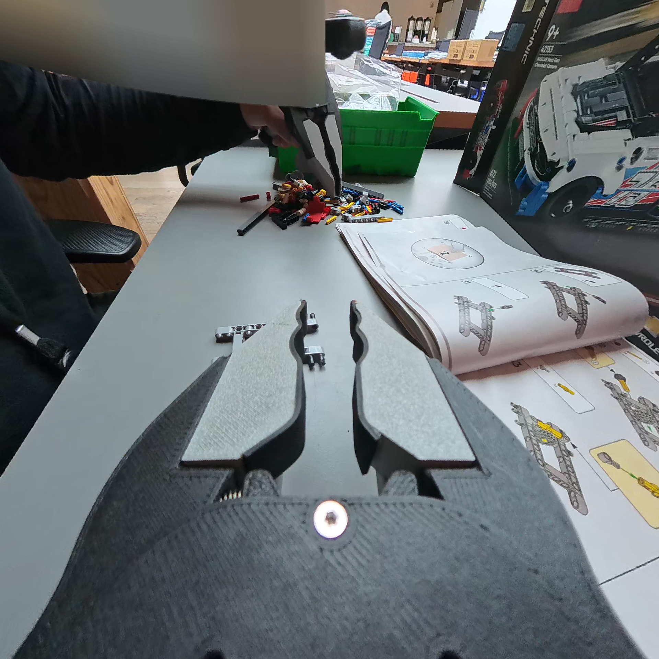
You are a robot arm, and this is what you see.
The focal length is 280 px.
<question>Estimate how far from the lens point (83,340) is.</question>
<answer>~25.9 cm</answer>
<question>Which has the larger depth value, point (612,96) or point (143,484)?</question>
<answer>point (612,96)</answer>
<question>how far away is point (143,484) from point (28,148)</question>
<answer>~50.5 cm</answer>
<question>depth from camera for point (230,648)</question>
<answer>~3.7 cm</answer>
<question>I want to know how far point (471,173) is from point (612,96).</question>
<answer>~22.7 cm</answer>
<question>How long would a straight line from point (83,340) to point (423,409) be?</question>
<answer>~31.5 cm</answer>
